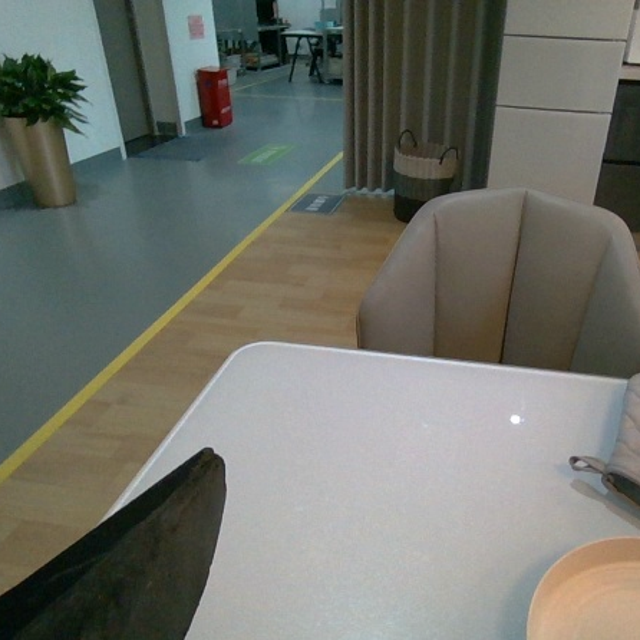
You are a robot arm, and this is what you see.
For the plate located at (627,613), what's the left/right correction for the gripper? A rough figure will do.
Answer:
Right 0.17 m
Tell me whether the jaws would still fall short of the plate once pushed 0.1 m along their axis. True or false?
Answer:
True
